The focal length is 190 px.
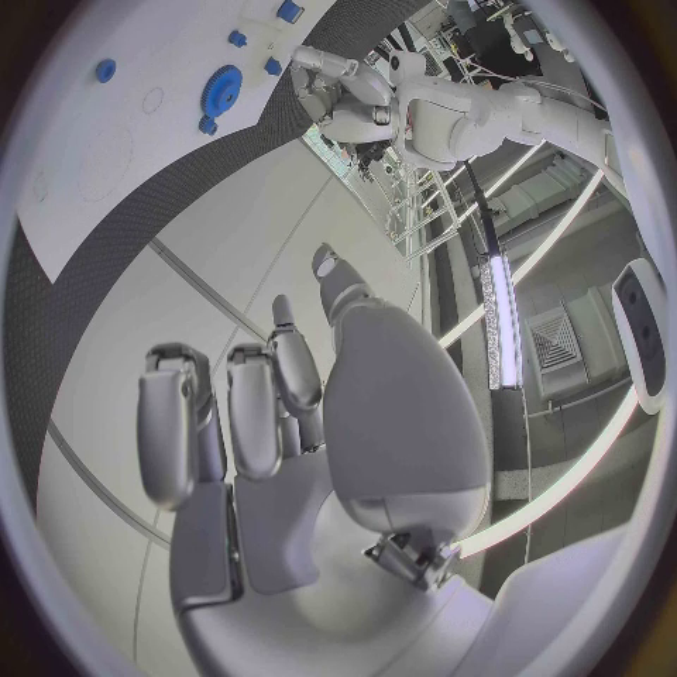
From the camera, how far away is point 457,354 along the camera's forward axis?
217.8 centimetres

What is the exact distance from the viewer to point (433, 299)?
2596mm

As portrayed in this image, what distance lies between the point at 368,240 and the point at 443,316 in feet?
5.818

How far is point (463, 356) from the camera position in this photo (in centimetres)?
211.5

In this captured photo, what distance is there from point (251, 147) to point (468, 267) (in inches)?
119.79

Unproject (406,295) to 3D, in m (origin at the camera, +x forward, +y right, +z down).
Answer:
(1.539, 0.625, -0.291)

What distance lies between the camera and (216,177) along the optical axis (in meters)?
0.283

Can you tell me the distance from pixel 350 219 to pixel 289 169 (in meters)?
0.477

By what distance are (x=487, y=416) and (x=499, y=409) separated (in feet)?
0.530

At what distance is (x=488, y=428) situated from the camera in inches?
61.06

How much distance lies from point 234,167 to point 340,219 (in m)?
0.942

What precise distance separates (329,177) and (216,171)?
1.027 m

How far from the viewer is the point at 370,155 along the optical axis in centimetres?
154.7

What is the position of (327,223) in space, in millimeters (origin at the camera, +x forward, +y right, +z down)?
(1120, -33, -577)

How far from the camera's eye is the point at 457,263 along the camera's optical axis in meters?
2.547

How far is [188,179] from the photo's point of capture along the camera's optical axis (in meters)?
0.208

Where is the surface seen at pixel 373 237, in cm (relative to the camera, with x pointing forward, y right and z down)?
(131.8, 29.4, -59.4)

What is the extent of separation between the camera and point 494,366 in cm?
46.7
